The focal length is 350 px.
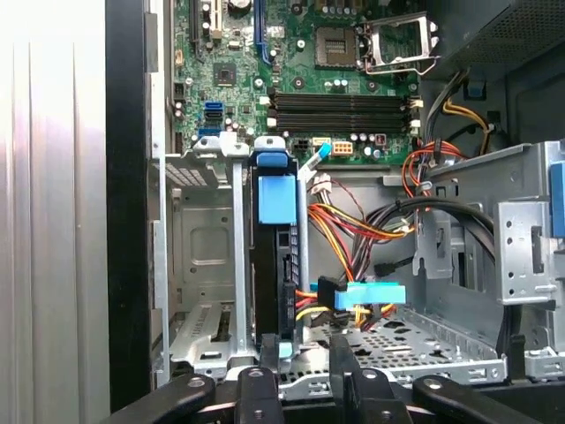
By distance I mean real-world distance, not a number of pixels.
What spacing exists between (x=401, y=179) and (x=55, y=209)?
0.339 m

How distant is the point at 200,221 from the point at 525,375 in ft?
0.902

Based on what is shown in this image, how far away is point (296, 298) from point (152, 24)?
0.163 m

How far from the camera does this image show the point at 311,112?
0.338 meters

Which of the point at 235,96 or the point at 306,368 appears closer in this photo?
the point at 306,368

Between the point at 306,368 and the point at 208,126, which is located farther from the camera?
the point at 208,126

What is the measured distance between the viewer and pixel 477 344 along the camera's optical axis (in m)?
0.229

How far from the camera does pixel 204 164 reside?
0.737 feet

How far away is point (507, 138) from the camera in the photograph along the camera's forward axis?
1.218 ft

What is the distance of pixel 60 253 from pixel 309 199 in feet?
0.800

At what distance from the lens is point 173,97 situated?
31.7 centimetres

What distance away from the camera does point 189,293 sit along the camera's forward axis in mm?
334

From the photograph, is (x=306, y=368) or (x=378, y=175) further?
(x=378, y=175)

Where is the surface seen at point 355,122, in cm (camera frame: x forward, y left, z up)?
(34.0, -7.1, 9.2)

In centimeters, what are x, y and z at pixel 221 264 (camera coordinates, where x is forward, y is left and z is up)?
(34.0, 6.0, -4.6)

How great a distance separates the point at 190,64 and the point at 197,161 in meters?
0.163

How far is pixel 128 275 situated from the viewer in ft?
0.548

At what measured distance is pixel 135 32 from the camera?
0.171m

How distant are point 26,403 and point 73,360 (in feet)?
0.176

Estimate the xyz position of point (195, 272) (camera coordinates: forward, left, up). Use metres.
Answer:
(0.337, 0.084, -0.054)

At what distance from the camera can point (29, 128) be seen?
1.077 feet
